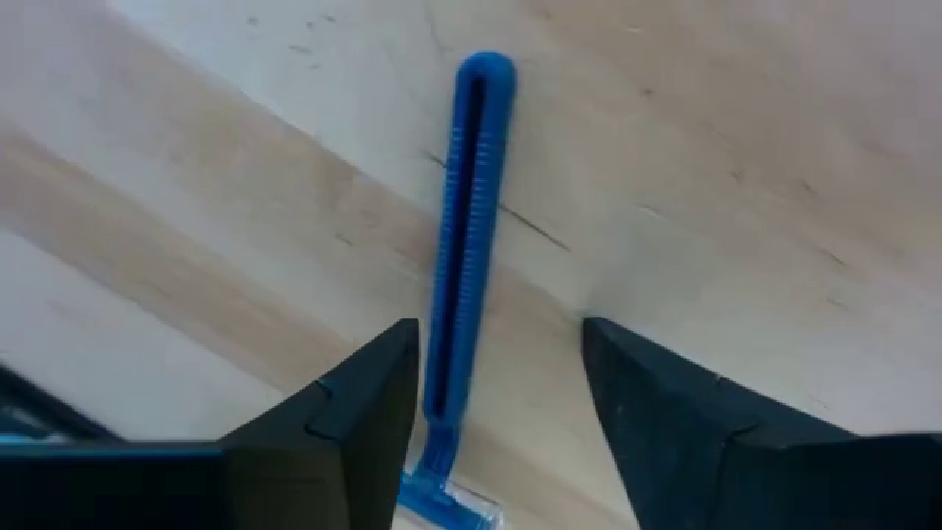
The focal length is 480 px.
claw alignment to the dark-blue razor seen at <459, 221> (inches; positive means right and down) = [-0.5, -1.2]
